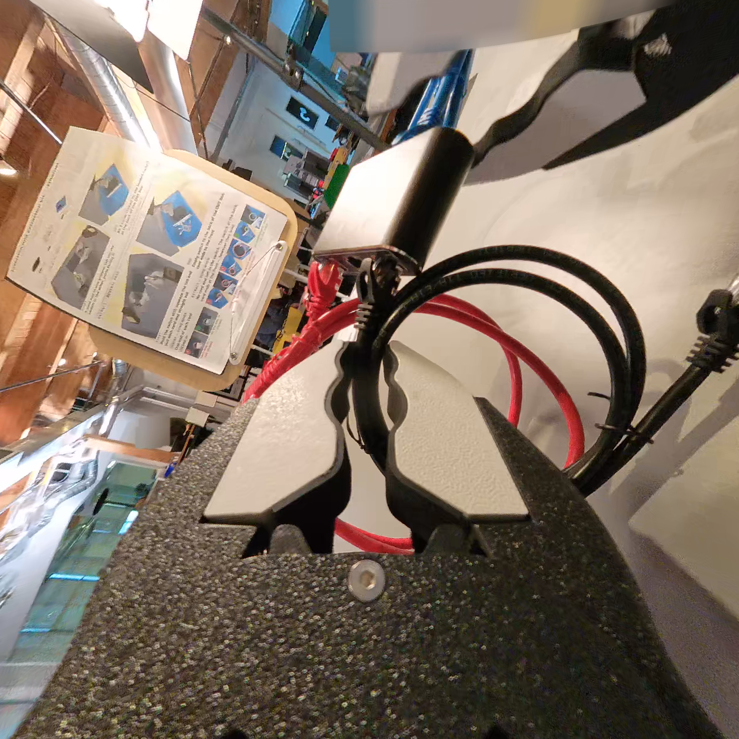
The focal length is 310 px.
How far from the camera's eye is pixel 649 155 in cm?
18.5

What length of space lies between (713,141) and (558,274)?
0.087 metres

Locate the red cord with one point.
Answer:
(324,288)

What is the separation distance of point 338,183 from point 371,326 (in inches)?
90.83

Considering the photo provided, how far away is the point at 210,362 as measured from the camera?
509 mm

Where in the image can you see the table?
(599, 224)

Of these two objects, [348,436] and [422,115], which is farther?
[348,436]

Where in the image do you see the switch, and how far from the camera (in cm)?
(392, 204), 11.9 cm

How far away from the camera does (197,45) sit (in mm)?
4928

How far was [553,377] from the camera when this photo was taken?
0.144 m

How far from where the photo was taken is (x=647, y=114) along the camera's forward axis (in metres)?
0.118

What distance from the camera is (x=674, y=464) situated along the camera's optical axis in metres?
0.128

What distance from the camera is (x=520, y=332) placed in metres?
0.222

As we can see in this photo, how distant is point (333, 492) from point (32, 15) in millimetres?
4273

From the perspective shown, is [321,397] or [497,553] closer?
[497,553]

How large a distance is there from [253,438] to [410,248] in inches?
3.34

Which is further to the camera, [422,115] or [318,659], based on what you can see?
[422,115]

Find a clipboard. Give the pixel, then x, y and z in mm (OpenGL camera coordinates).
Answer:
[160,256], at (-326, 176, -482)

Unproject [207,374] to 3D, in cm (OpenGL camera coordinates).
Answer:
(-26.8, -0.8, -51.3)

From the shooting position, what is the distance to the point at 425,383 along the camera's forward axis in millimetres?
100

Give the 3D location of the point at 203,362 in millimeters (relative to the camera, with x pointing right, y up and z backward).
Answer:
(-271, 12, -507)

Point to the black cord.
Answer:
(370, 304)
